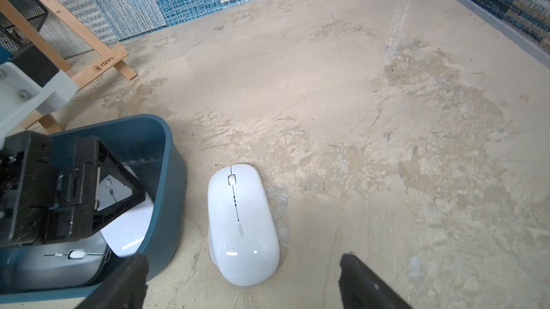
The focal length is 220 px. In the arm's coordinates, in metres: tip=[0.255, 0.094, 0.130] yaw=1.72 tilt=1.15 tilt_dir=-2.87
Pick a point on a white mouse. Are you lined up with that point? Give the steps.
White mouse: pixel (243, 242)
Spot straight below the gripper: (278, 299)
Gap right in the picture ≈ -0.023 m
Gap up in the picture ≈ 0.036 m
Picture right, in the arm's axes = (cos(yaw), sin(yaw)) = (cos(1.72), sin(1.72)) = (-0.149, 0.989)
Picture up, in the arm's axes = (-sin(yaw), cos(yaw)) = (-0.989, -0.149)
Move = gap right × picture right + gap up × picture up = -0.023 × (-0.149, 0.989) + 0.036 × (-0.989, -0.149) = (-0.032, -0.028) m
Target = tip + move = (0.255, 0.094) + (-0.032, -0.028) = (0.223, 0.066) m
Length of the move = √((-0.032)² + (-0.028)²) = 0.043 m
Lined up (within 0.02 m)? 0.043 ≥ 0.02, so no
